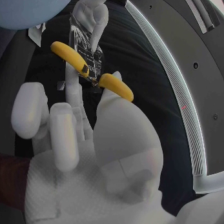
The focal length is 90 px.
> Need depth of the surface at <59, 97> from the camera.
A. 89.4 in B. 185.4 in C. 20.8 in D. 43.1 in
C
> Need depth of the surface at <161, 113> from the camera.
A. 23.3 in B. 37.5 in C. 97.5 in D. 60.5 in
B
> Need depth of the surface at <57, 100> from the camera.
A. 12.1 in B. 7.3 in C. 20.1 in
C
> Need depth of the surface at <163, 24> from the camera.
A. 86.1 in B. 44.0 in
B
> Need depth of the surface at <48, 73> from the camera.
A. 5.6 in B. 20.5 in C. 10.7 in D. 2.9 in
B
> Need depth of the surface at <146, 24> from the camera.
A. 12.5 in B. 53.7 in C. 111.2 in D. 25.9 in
B
